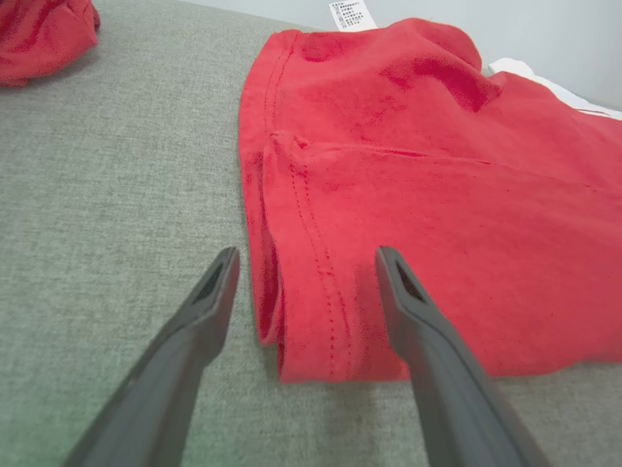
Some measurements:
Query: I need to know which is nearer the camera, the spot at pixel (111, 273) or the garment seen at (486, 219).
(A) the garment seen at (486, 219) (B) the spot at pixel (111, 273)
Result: (B) the spot at pixel (111, 273)
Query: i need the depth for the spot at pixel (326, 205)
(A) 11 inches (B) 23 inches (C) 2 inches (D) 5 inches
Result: (D) 5 inches
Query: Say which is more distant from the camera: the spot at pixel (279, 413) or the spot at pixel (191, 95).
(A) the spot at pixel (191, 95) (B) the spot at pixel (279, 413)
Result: (A) the spot at pixel (191, 95)
